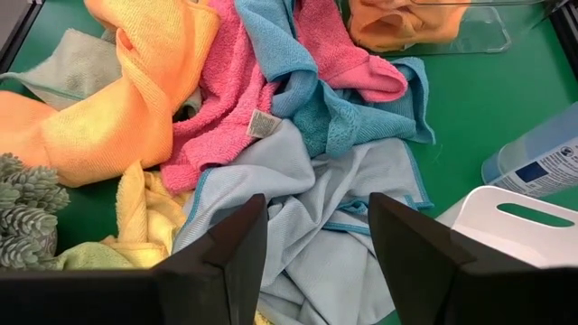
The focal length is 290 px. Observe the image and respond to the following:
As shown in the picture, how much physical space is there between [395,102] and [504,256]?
289 millimetres

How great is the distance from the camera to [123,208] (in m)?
0.255

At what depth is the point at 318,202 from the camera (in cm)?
25.4

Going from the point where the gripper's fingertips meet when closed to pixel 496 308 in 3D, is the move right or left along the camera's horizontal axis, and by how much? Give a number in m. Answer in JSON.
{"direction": "right", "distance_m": 0.024}

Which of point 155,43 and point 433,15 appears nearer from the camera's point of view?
point 155,43

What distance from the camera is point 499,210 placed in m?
0.256

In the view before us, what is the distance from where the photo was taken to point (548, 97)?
0.373 m

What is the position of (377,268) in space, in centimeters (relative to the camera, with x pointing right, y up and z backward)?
(8.0, -9.7, -26.3)

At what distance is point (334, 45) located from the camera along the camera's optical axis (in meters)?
0.348

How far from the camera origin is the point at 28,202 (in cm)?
21.0

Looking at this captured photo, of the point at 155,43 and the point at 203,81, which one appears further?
the point at 203,81

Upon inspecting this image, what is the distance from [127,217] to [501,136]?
412mm

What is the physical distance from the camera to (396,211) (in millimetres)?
86

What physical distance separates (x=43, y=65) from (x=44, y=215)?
0.246 m

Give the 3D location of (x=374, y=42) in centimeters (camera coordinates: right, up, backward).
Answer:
(10.6, 14.5, -35.7)

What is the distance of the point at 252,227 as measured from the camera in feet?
0.254

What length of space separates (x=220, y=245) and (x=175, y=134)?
9.82 inches

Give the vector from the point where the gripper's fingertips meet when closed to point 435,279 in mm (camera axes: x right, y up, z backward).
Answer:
(22, -8, 45)

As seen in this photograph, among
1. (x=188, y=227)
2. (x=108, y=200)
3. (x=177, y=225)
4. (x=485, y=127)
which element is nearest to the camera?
(x=188, y=227)

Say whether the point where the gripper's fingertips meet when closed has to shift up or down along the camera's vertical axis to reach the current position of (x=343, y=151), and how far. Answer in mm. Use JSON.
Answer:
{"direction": "up", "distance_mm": 28}

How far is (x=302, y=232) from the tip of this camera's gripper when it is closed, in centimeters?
13.6

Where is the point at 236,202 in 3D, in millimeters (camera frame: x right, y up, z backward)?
(-38, -31, -215)

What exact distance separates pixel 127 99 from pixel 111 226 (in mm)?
127

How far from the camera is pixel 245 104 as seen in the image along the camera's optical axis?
0.284m

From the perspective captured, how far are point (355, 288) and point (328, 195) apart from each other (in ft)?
0.271

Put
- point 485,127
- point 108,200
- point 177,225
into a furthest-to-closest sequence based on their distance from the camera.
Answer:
point 485,127 > point 108,200 > point 177,225
